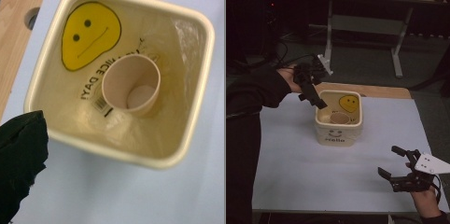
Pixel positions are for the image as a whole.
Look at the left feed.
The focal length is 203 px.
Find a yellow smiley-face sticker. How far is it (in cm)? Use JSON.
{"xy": [90, 35], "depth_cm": 23.5}
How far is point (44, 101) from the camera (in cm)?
21.1
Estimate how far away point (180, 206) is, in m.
0.31
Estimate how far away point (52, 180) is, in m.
0.32
